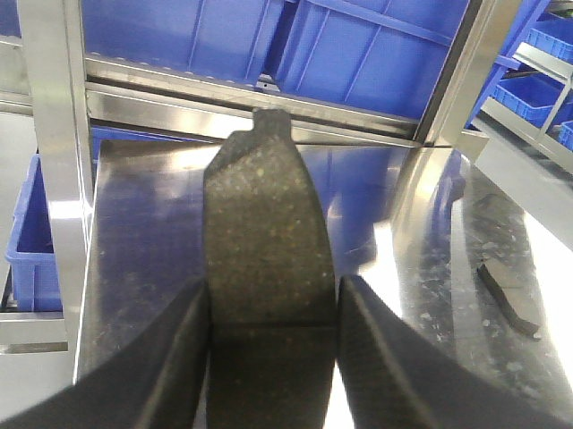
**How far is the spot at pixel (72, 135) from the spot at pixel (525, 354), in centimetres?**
Estimated: 60.1 cm.

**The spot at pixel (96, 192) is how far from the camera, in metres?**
Looks like 0.529 m.

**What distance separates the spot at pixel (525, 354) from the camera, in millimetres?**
Approximately 444 mm.

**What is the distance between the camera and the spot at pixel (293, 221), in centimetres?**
The depth is 10.7 cm.

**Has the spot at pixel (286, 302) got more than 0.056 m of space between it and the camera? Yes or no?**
Yes

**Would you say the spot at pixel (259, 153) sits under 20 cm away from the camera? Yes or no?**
Yes

